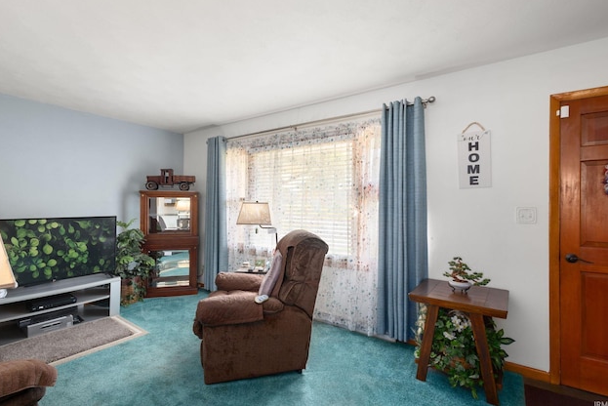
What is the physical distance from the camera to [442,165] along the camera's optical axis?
252cm

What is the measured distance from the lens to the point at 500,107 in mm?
2282

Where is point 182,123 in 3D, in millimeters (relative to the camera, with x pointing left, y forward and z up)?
(1807, 4175, 1178)

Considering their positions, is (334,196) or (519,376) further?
(334,196)

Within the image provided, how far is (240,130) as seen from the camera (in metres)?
4.02

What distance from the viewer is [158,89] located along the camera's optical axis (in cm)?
292

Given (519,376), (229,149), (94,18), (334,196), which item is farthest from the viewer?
(229,149)

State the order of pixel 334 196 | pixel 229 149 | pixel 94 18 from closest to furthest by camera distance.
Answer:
pixel 94 18, pixel 334 196, pixel 229 149

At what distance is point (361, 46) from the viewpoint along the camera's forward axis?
2093 mm

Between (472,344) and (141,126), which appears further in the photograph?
(141,126)

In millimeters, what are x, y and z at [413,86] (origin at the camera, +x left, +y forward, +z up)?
(-1038, 2667, 1108)

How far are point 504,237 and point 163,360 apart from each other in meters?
2.98

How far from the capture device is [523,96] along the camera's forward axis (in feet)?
7.21

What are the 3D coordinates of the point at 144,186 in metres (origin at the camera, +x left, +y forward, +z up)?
(2.43, 4.31, 0.25)

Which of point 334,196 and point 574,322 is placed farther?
point 334,196

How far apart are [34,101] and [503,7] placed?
4.59 m

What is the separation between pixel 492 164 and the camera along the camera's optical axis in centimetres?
231

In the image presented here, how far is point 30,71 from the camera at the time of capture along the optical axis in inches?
99.6

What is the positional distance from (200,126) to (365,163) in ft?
9.19

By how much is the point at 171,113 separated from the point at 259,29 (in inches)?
91.2

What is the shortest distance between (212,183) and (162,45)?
2260 mm

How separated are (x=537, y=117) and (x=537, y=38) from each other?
55 centimetres

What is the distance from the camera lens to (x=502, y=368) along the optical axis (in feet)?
6.67
